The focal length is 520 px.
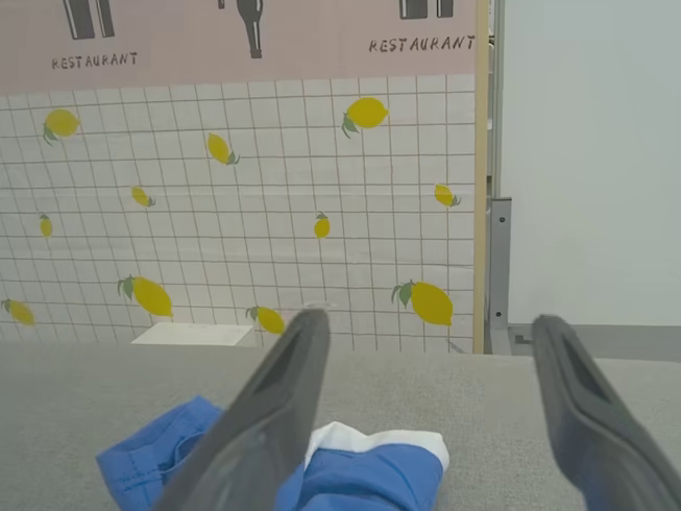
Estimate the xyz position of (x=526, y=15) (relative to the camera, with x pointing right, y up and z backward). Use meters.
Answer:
(0.343, 0.447, -0.939)

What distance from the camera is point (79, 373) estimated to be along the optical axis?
0.501 metres

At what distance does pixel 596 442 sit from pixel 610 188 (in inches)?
41.63

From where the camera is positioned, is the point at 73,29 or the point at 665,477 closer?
the point at 665,477

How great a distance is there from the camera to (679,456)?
30.7 centimetres

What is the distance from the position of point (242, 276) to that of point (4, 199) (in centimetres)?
52.7

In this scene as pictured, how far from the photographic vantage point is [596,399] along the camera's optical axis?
0.259ft

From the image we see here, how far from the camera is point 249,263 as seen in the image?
1.057 metres

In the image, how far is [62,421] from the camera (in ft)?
1.369

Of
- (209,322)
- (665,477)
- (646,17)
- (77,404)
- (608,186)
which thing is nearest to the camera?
(665,477)

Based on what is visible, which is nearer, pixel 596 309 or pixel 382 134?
pixel 382 134

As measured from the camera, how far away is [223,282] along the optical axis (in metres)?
1.086

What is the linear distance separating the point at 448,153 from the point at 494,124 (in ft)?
0.637

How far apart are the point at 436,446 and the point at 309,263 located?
74.1cm

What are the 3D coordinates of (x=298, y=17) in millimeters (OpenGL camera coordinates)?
(-67, 394, -886)

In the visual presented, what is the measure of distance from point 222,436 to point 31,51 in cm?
116.6

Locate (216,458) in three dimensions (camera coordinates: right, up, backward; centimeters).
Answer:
(-1.7, -2.9, -7.5)

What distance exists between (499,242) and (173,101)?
683 mm

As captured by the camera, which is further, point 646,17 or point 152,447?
point 646,17

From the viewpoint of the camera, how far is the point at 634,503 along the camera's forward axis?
0.205 feet

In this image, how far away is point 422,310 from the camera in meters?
0.987

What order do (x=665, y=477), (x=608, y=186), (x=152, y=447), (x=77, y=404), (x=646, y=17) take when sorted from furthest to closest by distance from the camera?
(x=608, y=186) > (x=646, y=17) > (x=77, y=404) > (x=152, y=447) > (x=665, y=477)

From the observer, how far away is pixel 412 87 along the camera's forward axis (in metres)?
0.871
